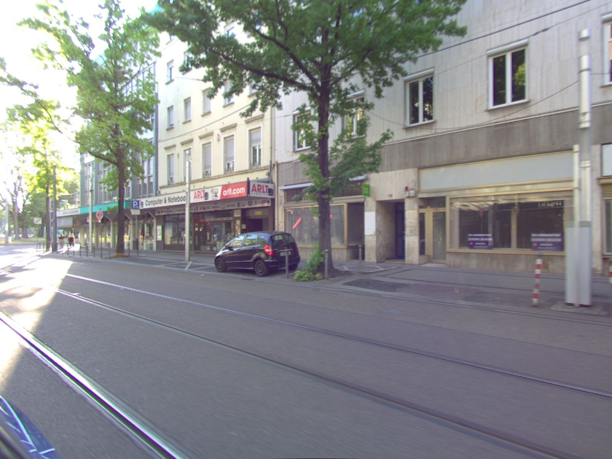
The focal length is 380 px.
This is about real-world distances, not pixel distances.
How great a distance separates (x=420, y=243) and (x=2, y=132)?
7514cm

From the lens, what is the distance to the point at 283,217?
20335 millimetres

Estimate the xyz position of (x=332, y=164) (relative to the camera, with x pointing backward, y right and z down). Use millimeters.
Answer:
(-13123, 902, -2171)

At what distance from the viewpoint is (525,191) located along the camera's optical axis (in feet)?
40.1

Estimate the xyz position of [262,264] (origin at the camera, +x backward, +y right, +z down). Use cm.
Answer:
(-1383, -157, 124)

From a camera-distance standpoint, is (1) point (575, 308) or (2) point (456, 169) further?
(2) point (456, 169)

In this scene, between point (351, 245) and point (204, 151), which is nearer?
point (351, 245)

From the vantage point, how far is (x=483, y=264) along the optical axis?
43.0 feet

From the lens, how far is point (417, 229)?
1491 centimetres

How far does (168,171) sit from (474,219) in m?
22.3

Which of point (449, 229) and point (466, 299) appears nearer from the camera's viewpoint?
point (466, 299)

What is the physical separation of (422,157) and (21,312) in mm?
13049

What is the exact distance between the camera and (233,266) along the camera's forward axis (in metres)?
15.0

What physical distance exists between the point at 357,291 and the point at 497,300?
3.49 metres

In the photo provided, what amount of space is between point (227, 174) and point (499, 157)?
16435 millimetres

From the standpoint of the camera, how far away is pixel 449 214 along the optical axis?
14.0 metres

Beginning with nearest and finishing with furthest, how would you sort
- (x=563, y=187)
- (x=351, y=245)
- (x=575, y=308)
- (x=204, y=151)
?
(x=575, y=308) → (x=563, y=187) → (x=351, y=245) → (x=204, y=151)

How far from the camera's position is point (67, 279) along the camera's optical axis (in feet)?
47.1

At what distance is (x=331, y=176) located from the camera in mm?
12836

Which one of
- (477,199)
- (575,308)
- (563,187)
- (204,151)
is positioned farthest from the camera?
(204,151)

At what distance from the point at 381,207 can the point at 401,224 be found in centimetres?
175

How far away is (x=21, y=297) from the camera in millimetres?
9956

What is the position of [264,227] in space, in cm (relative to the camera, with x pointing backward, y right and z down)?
(-2433, -264, -14)
